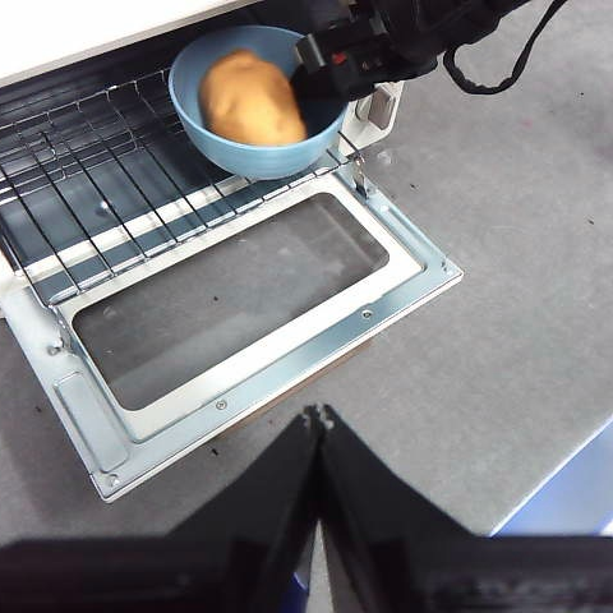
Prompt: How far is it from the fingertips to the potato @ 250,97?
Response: From the fingertips, the distance to the potato @ 250,97 comes to 315 millimeters.

